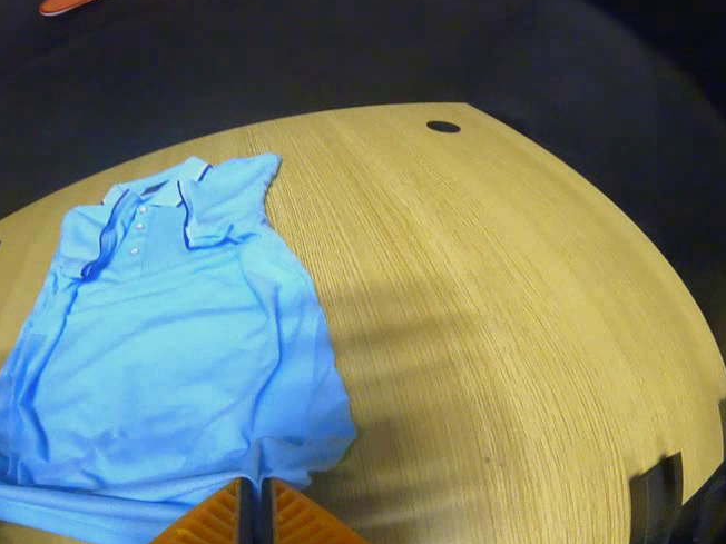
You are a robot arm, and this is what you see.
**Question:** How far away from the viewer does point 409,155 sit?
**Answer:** Approximately 17.1 inches

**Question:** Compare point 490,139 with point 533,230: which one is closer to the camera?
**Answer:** Point 533,230

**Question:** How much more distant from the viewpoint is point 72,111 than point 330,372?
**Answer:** Approximately 6.4 inches

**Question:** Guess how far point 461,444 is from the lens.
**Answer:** Approximately 7.2 inches

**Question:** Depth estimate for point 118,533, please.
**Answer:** Approximately 4.4 inches

